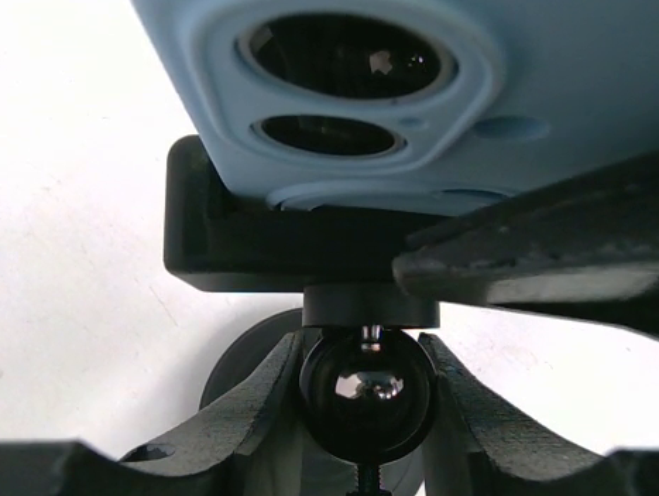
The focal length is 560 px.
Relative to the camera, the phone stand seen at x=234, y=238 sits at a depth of 0.110m.
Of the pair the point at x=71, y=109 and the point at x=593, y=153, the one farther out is the point at x=71, y=109.
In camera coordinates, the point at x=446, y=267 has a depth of 0.067m.
